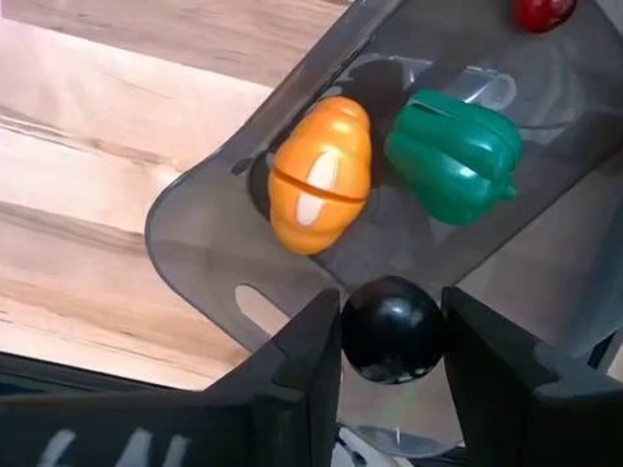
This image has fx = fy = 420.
Point column 9, row 83 or point column 158, row 314: which one is nearer the camera?
A: point column 9, row 83
B: point column 158, row 314
Answer: A
Given point column 513, row 366 and point column 297, row 152, return the one closer to the camera.
A: point column 513, row 366
B: point column 297, row 152
Answer: A
Is point column 566, row 123 more than 3 inches from where the picture was taken?
A: Yes
B: No
Answer: A
